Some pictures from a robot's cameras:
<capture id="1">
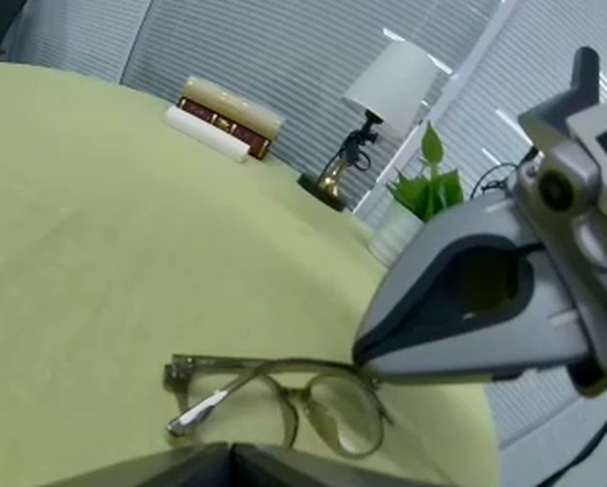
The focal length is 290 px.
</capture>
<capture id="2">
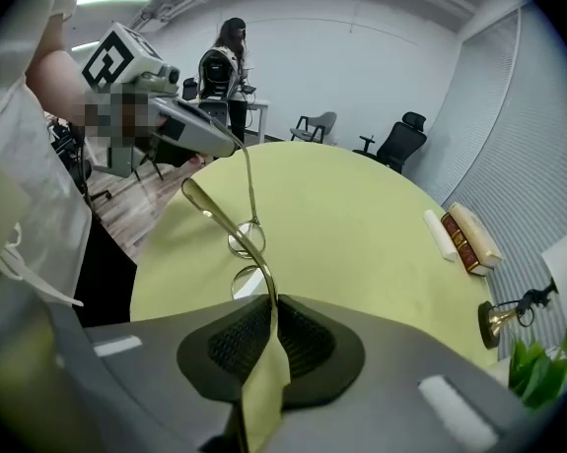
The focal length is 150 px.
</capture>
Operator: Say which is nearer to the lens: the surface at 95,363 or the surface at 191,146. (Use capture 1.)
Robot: surface at 95,363
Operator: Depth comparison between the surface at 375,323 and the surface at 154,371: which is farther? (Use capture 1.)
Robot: surface at 375,323
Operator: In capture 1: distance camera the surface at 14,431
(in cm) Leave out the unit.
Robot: 5.2
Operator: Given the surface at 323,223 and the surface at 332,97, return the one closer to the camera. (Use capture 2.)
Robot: surface at 323,223
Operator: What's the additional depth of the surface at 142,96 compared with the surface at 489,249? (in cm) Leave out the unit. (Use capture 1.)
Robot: 47.0
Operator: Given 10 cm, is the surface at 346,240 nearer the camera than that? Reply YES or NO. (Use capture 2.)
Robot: NO
